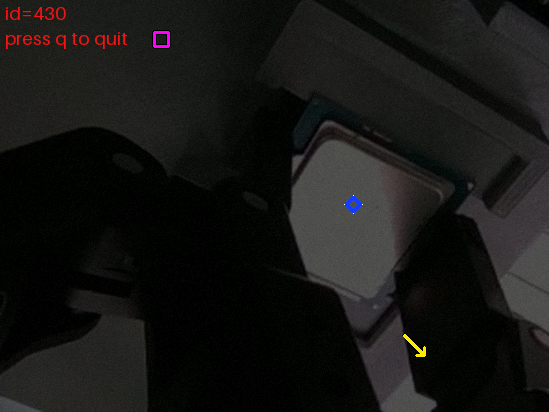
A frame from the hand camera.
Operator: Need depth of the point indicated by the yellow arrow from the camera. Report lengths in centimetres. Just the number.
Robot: 13.9
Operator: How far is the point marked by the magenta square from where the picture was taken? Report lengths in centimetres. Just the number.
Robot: 14.4
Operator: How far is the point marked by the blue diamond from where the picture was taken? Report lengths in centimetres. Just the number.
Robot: 14.5
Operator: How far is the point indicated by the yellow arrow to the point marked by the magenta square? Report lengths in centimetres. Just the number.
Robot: 7.9
